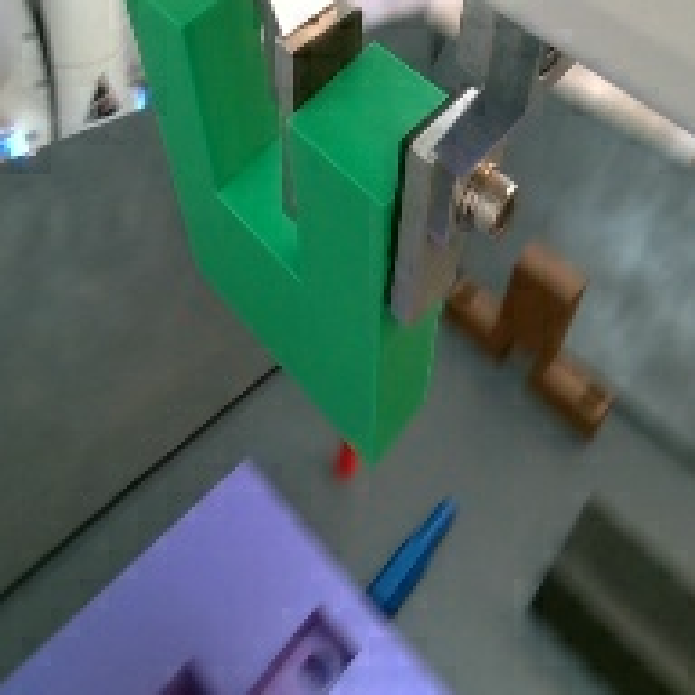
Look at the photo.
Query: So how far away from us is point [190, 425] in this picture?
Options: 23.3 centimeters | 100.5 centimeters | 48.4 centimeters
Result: 48.4 centimeters
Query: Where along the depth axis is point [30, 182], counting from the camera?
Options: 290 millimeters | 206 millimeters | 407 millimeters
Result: 407 millimeters
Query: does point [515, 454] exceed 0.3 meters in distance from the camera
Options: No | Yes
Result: Yes
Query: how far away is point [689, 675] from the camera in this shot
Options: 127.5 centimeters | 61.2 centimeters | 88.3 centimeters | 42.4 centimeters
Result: 42.4 centimeters
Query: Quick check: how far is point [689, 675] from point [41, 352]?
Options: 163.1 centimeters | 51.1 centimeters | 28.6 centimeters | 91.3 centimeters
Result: 51.1 centimeters
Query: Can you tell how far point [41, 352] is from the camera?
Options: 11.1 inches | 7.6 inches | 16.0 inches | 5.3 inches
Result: 16.0 inches
